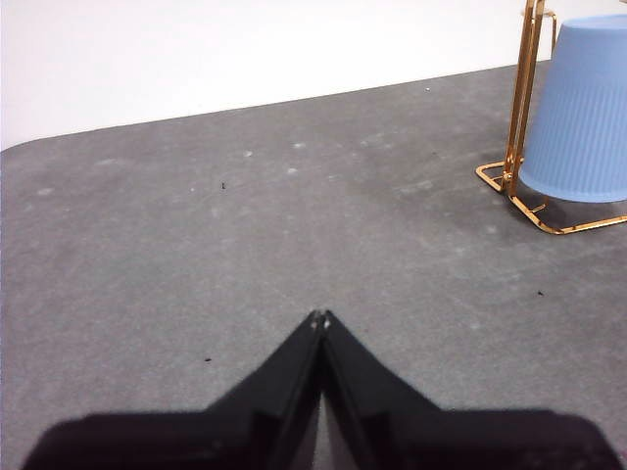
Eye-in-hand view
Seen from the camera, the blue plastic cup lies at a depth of 29.7 cm.
